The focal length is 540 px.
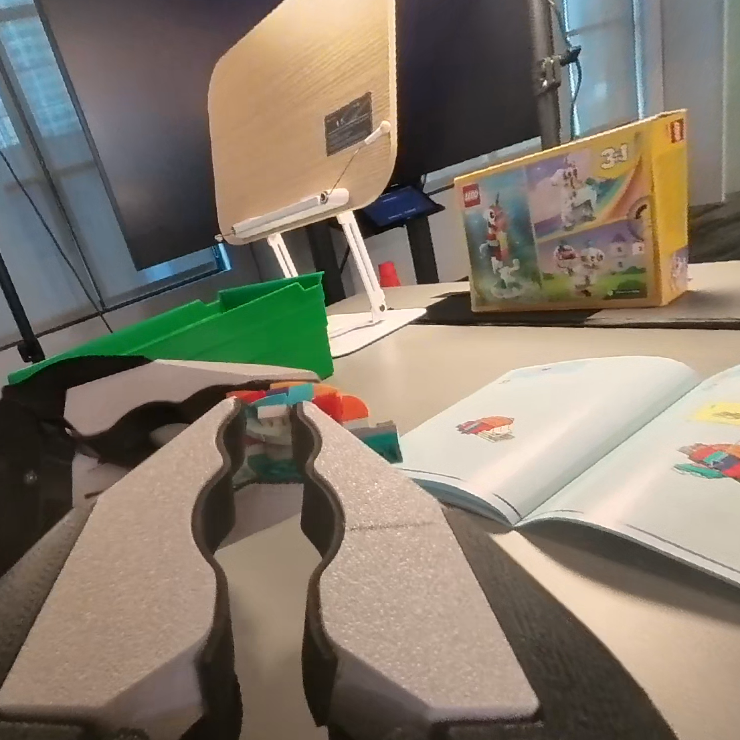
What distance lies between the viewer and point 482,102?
216.5 cm

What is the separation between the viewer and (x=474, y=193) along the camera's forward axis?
60.8 centimetres

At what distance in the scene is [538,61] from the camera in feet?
2.570

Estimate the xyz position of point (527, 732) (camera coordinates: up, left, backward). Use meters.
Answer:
(-0.042, -0.018, -0.060)

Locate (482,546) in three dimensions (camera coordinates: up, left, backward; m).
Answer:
(-0.029, -0.017, -0.088)

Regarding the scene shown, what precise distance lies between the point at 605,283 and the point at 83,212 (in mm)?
2903

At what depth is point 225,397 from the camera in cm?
19.2

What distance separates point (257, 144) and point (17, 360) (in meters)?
2.515

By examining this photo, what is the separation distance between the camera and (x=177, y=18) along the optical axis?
154.8 centimetres

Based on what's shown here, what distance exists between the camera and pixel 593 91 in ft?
15.829

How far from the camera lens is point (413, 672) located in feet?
0.212

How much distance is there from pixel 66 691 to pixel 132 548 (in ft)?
0.084

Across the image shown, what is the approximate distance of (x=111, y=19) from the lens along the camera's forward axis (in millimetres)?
1454

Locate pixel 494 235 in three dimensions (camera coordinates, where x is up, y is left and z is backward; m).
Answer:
(0.127, -0.116, -0.608)

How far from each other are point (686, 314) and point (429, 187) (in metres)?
3.299

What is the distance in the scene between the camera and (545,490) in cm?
27.7
